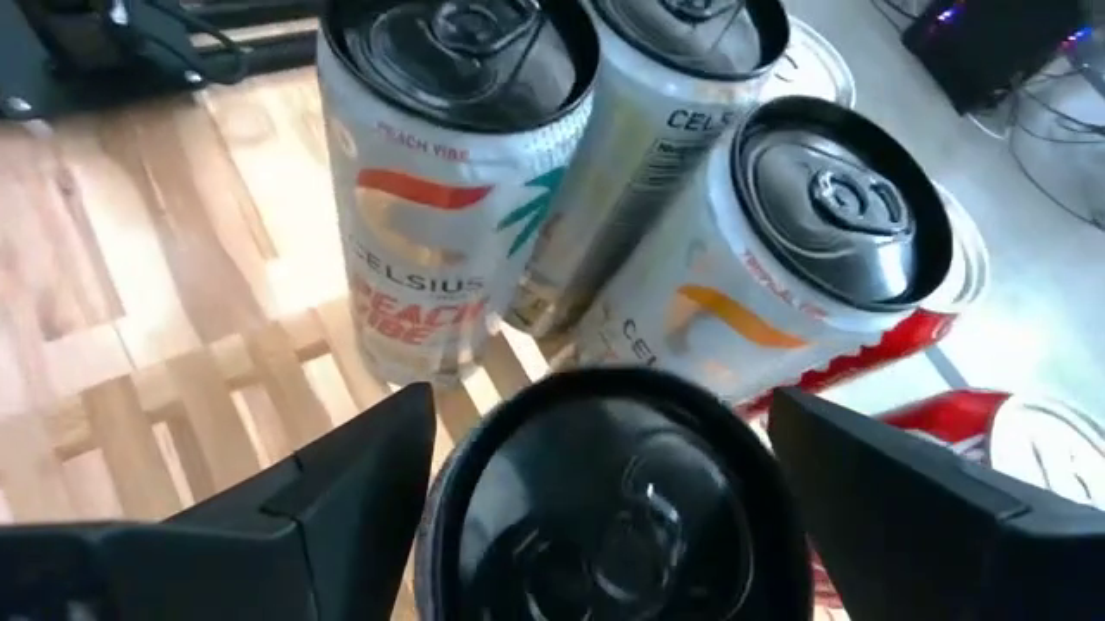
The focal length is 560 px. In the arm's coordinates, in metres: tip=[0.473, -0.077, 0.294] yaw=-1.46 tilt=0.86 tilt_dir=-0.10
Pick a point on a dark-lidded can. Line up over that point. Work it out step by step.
Dark-lidded can: pixel (608, 492)
Where the gripper would land: (617, 405)
Offset right in the picture ~ -0.009 m
Offset up in the picture ~ -0.020 m
Picture right, in the arm's axes = (cos(yaw), sin(yaw)) = (cos(-1.46), sin(-1.46)) = (0.111, -0.994)
Picture up, in the arm's axes = (-sin(yaw), cos(yaw)) = (0.994, 0.111)
Move = offset right * picture right + offset up * picture up = -0.009 * (0.111, -0.994) + (-0.020) * (0.994, 0.111) = (-0.021, 0.007) m
Target = tip + move = (0.473, -0.077) + (-0.021, 0.007) = (0.452, -0.070) m
Distance to move = sqrt((-0.021)**2 + 0.007**2) = 0.022 m
Lined up already (within 0.02 m)? 0.022 >= 0.02, so no
